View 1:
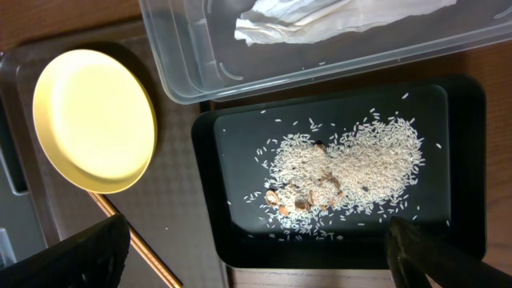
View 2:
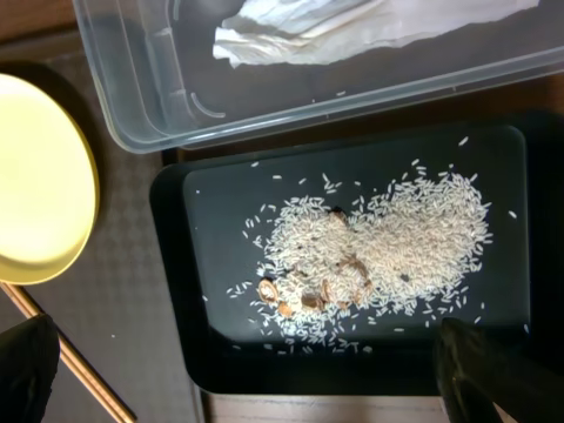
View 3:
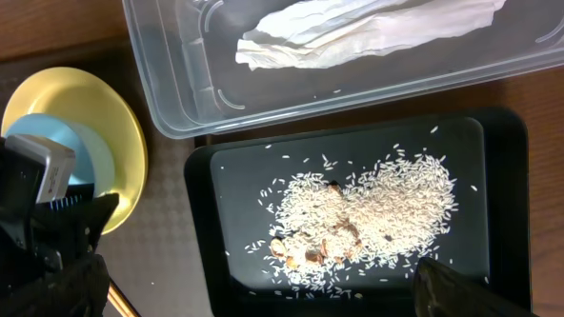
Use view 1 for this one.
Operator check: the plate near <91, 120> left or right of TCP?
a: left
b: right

a: left

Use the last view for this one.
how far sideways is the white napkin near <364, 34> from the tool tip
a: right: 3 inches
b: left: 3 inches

a: right: 3 inches

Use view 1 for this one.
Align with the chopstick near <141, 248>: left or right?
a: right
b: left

b: left

